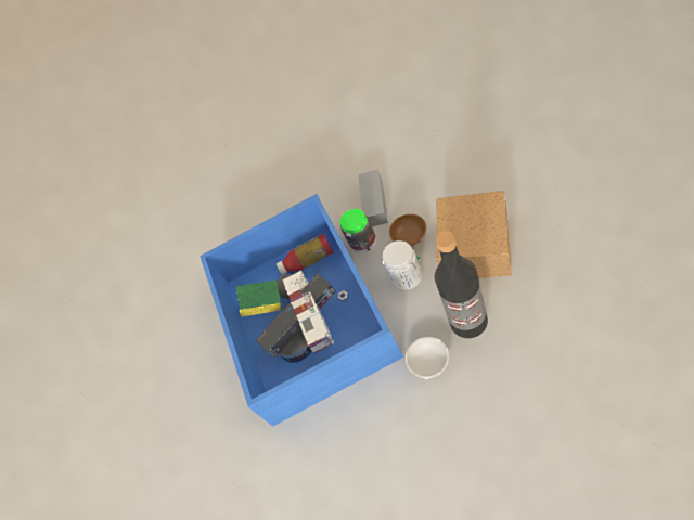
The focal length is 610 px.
the bowl near (427, 358) depth estimate	3.9 ft
the sponge near (258, 298) depth	4.2 ft
measured distance the sponge near (258, 298) to the box near (290, 320)	0.3 ft
estimated 3D distance, the spot at pixel (261, 261) to the bowl near (427, 358)	1.6 ft
the spot at pixel (500, 258) / the spot at pixel (100, 323) distance	3.2 ft
less depth (the box near (290, 320) vs the spot at pixel (680, 38))	The box near (290, 320)
distance camera to the spot at pixel (261, 261)	4.7 ft
